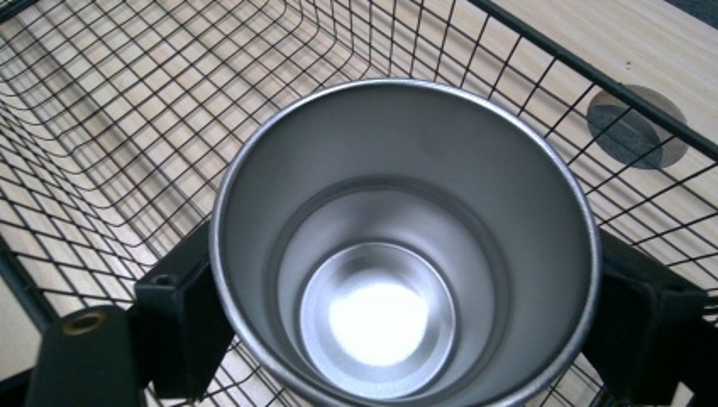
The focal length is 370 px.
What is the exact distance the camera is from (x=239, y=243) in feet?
0.261

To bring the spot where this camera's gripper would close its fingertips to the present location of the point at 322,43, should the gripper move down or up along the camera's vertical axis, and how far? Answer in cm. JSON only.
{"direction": "up", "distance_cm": 9.6}

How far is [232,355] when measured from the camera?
152 mm

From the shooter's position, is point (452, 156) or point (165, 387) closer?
point (165, 387)

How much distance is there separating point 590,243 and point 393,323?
0.068 m

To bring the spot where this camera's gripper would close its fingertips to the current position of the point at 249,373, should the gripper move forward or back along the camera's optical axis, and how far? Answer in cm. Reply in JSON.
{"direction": "forward", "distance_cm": 3.7}

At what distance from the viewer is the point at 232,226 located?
3.01 inches

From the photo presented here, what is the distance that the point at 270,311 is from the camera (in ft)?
0.299

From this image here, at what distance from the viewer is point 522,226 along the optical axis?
3.53 inches

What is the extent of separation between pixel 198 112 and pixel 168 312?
153 millimetres

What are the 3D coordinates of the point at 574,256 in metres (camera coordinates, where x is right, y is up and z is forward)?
(0.044, -0.011, 0.075)

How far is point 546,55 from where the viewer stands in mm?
202

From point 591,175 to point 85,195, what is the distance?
0.245 m

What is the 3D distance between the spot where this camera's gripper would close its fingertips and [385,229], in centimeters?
1.2

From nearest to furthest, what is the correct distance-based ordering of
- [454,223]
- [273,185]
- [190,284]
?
[190,284]
[273,185]
[454,223]

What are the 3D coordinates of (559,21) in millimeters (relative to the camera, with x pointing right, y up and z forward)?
(116, 105, 210)

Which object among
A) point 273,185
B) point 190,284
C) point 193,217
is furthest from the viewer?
point 193,217

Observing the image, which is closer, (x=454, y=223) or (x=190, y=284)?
(x=190, y=284)

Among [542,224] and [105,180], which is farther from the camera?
[105,180]

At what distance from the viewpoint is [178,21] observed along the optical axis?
0.698 ft

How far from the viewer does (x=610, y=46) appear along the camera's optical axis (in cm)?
20.3

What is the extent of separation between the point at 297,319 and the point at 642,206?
6.52 inches

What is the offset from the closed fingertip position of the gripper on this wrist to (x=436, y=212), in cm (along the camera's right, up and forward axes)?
(1.5, 0.4, 0.0)

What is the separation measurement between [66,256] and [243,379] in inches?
3.94

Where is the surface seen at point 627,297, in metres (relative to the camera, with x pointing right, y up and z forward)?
(0.048, -0.017, 0.065)

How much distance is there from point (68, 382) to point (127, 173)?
158 mm

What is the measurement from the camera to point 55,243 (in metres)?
0.169
